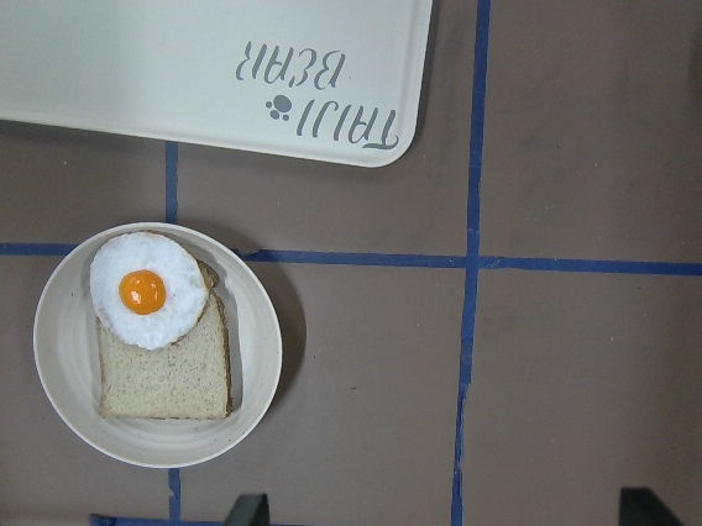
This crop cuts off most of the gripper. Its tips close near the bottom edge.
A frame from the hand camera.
Measure how far the bread @ (179, 379) is from the gripper's fingertips. Roughly is fine. Spell it out.
fourteen inches
Along the approach direction, how far is the plate @ (64, 330) past the fingertips? Roughly is fine. Spell it out.
twelve inches
quick check: the plate @ (64, 330) left or right of the tool tip
left
